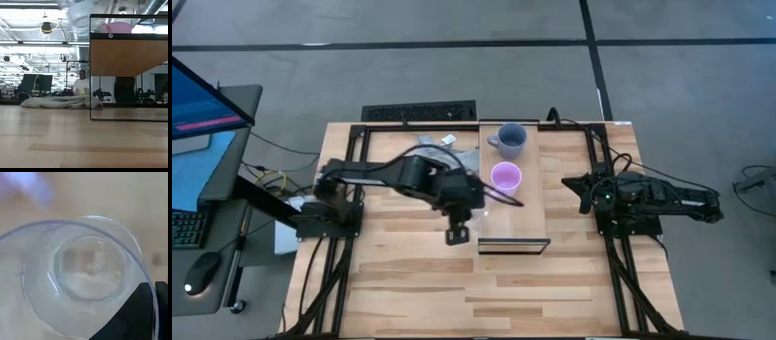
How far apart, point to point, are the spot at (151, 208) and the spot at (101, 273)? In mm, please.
Best guess: 89mm.

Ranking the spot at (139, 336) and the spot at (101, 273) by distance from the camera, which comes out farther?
The farther one is the spot at (101, 273).

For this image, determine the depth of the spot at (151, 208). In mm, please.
Roughly 222mm.

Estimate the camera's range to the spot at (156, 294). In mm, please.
It's about 91mm away.

